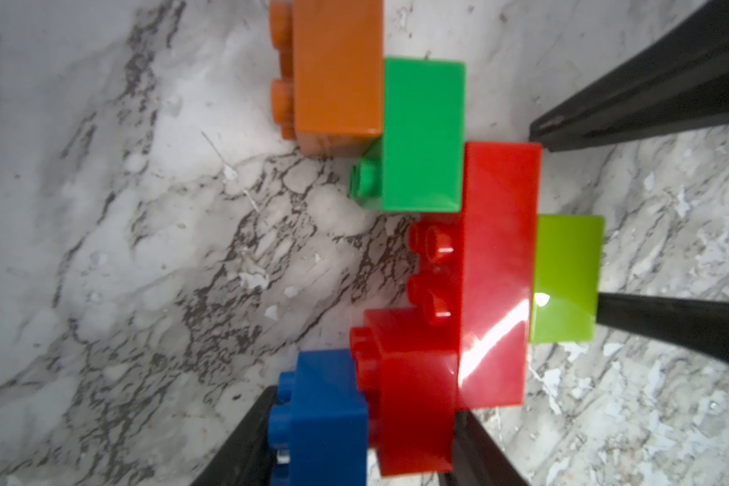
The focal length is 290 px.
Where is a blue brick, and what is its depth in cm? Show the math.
Position in the image: (318, 421)
Opposite edges: (269, 417), (368, 417)
Span in pixels = 368 - 269 = 99 px
Physical span ≈ 2.4 cm
Depth = focal length * physical span / span in pixels = 290 * 2.4 / 99 = 7.0 cm
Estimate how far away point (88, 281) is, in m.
0.08
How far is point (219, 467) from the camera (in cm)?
6.2
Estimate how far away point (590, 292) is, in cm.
8.4
